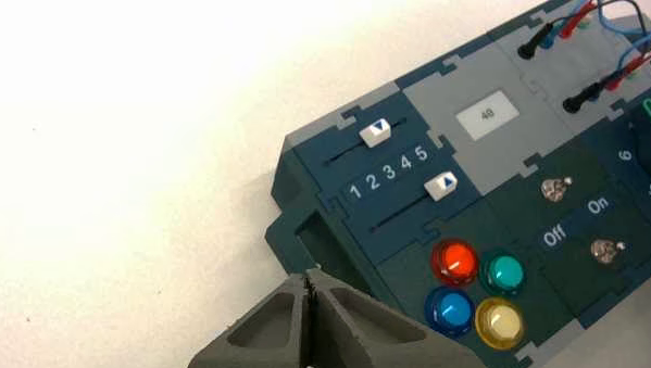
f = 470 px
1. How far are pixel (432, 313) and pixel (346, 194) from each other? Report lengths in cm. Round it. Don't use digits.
ten centimetres
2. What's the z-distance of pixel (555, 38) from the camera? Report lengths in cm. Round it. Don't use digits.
forty-two centimetres
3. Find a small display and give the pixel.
(490, 113)
